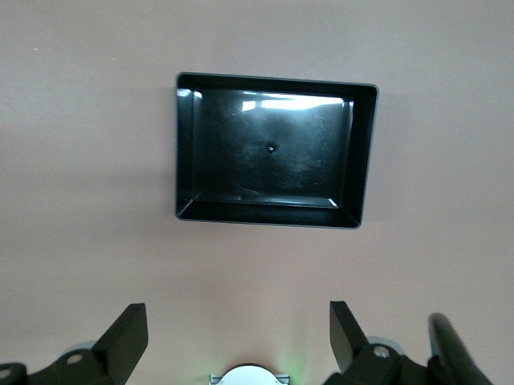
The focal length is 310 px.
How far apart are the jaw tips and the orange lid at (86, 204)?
I'd need a view that shows the orange lid, and this one doesn't.
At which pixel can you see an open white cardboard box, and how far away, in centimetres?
No open white cardboard box in view, so I can't say.
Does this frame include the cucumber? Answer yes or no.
No
